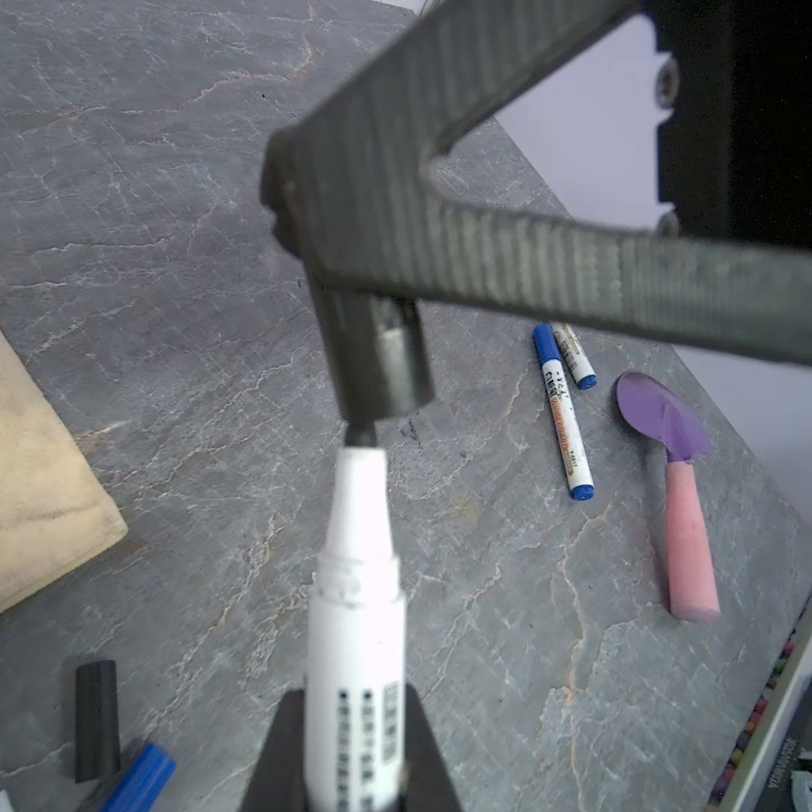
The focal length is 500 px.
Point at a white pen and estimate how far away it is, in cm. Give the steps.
Position in the image: (369, 786)
Edges: (308, 664), (403, 666)
Size in the image = √((403 - 308)² + (666 - 664)²) = 95 px
Actual size ≈ 1.2 cm
Distance = focal length × actual size / size in the image = 500 × 1.2 / 95 = 6.3 cm
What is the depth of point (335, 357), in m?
0.064
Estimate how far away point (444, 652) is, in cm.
24.5
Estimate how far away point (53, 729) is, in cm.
17.2
